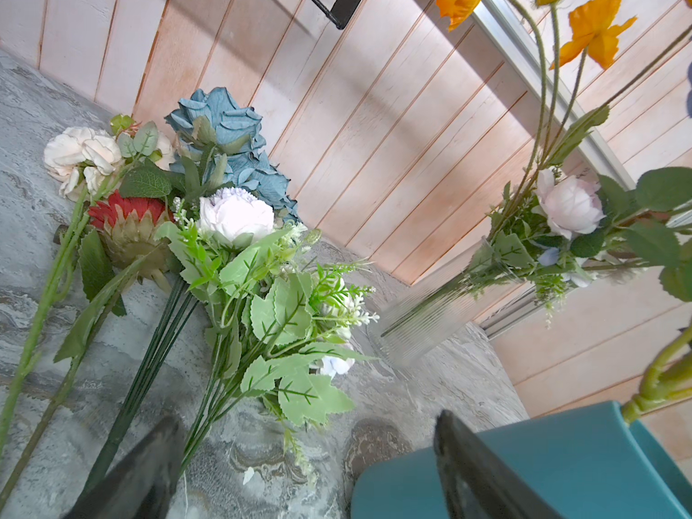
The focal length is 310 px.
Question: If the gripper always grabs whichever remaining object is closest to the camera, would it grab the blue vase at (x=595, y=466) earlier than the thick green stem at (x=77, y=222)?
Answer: Yes.

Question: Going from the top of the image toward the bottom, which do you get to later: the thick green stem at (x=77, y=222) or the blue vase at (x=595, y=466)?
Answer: The blue vase.

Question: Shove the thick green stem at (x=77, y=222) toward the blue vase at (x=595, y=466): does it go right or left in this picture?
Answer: Right.

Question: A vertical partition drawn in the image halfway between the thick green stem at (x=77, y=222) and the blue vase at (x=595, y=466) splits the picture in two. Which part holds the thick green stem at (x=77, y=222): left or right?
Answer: Left.

